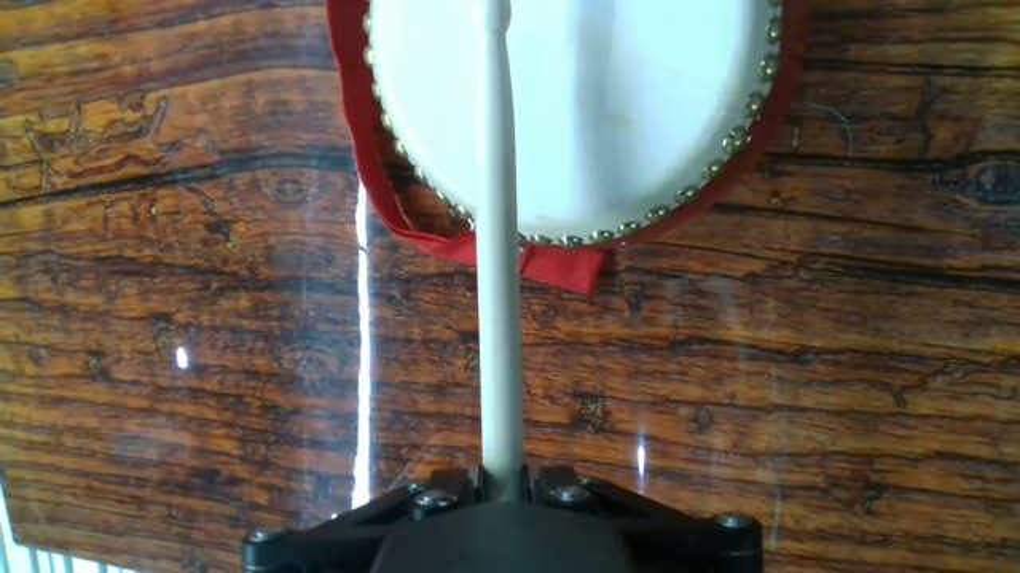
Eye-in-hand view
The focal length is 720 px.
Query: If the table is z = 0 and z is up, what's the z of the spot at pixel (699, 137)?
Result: Its height is 4.5 inches.
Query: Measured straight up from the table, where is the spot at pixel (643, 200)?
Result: It's 4.4 inches up.
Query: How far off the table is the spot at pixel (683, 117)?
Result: It's 4.6 inches up.
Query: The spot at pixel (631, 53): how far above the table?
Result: It's 4.6 inches up.
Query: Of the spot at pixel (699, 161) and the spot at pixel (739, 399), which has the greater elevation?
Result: The spot at pixel (699, 161) is higher.
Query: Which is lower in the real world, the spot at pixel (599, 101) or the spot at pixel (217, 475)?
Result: It's the spot at pixel (217, 475).
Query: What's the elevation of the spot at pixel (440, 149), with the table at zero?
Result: It's 4.5 inches up.
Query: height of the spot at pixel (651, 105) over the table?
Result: It's 4.6 inches up.
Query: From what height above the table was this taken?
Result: It's 15.2 inches up.
